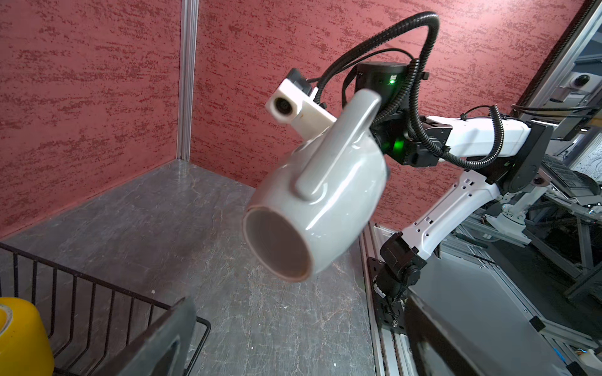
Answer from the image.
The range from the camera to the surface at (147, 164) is 27.3 inches.
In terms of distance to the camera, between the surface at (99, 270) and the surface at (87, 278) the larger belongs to the surface at (99, 270).
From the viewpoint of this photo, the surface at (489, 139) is 13.4 inches away.
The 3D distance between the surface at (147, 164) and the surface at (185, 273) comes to 17.3 inches.
